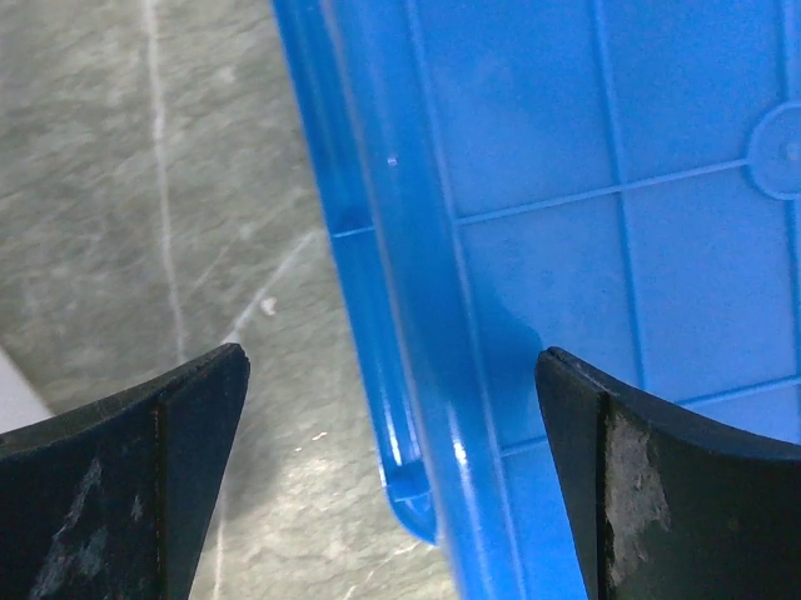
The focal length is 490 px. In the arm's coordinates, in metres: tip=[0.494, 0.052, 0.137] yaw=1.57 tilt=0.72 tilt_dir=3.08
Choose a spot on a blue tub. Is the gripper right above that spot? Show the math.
Blue tub: pixel (568, 174)
Going straight down, the gripper lands at: (399, 351)
Offset right in the picture ~ 0.048 m
Offset up in the picture ~ 0.053 m
Picture right, in the arm's axes = (cos(yaw), sin(yaw)) = (cos(1.57), sin(1.57)) = (0.001, 1.000)
Picture up, in the arm's axes = (-sin(yaw), cos(yaw)) = (-1.000, 0.001)
Move = offset right * picture right + offset up * picture up = 0.048 * (0.001, 1.000) + 0.053 * (-1.000, 0.001) = (-0.053, 0.048) m
Goal = tip + move = (0.494, 0.052) + (-0.053, 0.048) = (0.441, 0.100) m
Distance to move = sqrt((-0.053)**2 + 0.048**2) = 0.072 m
Lined up (within 0.02 m)? 0.072 >= 0.02, so no
